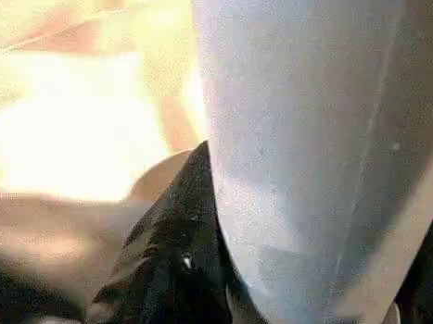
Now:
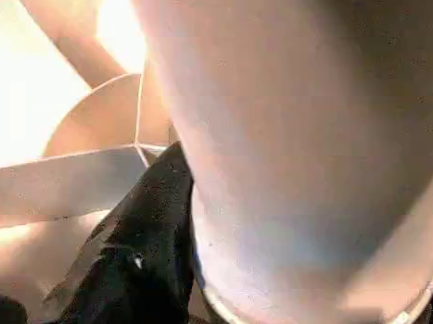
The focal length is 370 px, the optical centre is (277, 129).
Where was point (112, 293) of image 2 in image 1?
on the gripper
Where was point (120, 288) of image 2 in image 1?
on the gripper
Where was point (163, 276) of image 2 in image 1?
on the gripper
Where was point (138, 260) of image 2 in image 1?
on the gripper
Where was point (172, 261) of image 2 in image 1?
on the gripper
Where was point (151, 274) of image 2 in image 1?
on the gripper
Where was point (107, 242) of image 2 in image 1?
on the gripper
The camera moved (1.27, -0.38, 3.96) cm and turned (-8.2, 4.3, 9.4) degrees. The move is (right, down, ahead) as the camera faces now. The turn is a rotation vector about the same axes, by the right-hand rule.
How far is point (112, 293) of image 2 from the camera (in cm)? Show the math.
In image 1: it moves with the camera, so can't triangulate
Depth by eye ≈ 6.0 cm
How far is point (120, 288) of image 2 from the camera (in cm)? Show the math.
In image 1: it moves with the camera, so can't triangulate
Depth by eye ≈ 6.2 cm
